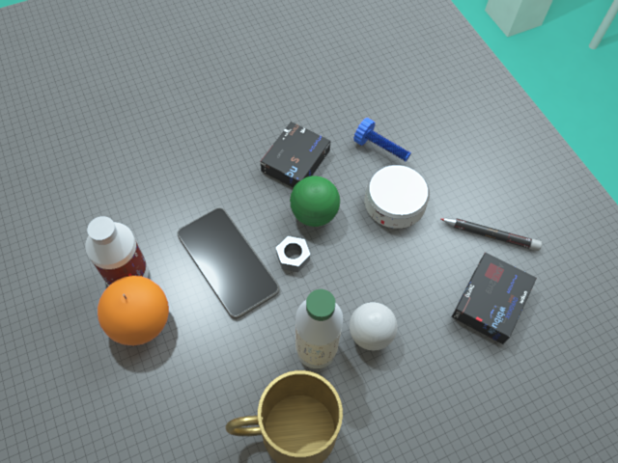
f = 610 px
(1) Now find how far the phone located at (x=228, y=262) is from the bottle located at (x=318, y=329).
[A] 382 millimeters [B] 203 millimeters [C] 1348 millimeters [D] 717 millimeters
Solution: [B]
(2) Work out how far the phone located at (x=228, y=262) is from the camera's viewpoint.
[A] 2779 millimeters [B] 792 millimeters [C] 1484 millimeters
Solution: [B]
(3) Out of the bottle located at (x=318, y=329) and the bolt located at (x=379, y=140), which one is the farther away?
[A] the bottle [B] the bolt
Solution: [B]
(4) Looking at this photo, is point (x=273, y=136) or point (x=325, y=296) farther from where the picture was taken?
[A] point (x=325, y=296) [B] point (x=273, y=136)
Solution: [B]
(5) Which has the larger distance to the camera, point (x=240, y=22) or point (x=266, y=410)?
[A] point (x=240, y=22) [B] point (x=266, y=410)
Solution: [A]
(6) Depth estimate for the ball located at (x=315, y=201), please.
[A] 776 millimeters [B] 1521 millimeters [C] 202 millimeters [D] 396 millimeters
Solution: [A]
